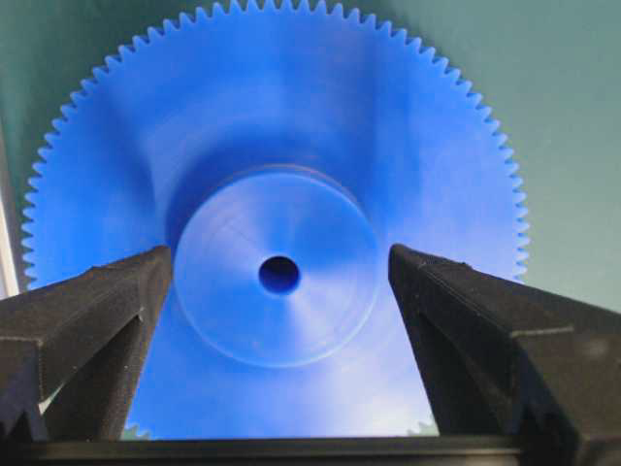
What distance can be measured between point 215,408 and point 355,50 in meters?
0.130

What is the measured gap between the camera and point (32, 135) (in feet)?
0.679

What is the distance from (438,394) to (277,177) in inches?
3.43

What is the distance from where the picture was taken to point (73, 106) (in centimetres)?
19.9

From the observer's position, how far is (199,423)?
219mm

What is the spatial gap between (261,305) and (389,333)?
0.046 meters

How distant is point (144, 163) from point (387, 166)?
0.079 meters

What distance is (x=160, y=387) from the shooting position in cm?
21.5

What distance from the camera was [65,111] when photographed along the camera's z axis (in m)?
0.196

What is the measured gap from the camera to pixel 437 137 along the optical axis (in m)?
0.200

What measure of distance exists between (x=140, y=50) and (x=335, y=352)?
0.118 m

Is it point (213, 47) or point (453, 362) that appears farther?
point (213, 47)

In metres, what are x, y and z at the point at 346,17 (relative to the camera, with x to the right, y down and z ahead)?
(0.015, -0.066, 0.193)

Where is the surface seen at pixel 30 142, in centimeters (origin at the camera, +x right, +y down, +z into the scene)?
(-9.1, -2.9, 20.7)

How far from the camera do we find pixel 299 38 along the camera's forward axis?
0.192 m

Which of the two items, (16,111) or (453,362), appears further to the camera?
(16,111)

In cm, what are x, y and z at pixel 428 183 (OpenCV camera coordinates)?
(4.3, -1.5, 20.4)

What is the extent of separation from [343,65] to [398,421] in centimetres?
12.5

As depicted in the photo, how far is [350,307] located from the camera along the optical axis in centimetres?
20.4

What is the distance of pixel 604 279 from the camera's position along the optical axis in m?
0.226

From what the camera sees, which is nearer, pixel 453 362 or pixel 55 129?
pixel 453 362
